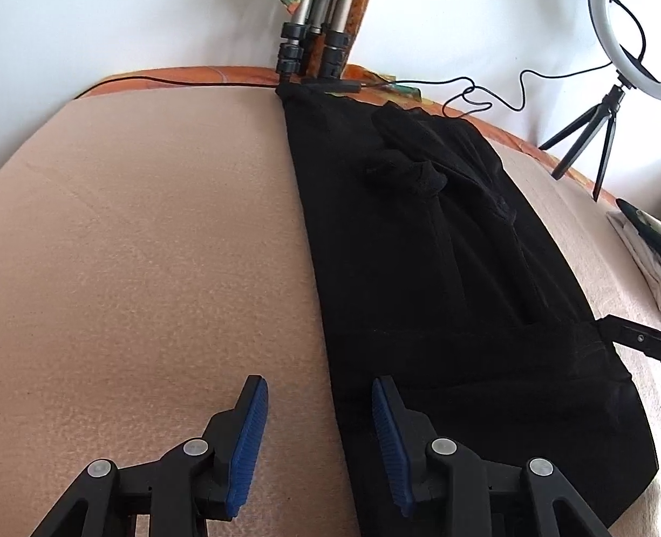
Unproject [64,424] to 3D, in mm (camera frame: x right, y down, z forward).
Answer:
(-108, 60, 90)

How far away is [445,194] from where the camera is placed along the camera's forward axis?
0.770ft

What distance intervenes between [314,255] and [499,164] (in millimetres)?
252

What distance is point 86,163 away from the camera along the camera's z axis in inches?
7.53

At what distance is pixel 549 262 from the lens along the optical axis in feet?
0.73

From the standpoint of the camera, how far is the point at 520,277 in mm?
186

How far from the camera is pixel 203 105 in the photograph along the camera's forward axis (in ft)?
0.90

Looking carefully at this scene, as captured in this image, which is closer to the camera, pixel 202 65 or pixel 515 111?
pixel 202 65

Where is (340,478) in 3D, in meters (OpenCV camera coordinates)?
(0.004, 0.079, 0.107)

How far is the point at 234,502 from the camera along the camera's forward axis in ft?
0.20

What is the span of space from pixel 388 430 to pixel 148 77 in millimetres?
447

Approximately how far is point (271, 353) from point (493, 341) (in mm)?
109

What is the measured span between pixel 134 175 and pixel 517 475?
25.0cm

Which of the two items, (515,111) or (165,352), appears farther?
(515,111)

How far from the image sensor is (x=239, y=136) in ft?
0.80

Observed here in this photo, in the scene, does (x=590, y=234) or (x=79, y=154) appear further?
(x=590, y=234)

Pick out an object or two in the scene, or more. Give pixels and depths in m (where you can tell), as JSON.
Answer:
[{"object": "long black garment", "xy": [435, 275], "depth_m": 0.173}, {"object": "pink blanket", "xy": [122, 264], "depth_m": 0.144}, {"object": "small tripod", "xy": [611, 104]}]

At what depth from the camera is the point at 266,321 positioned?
0.472 ft
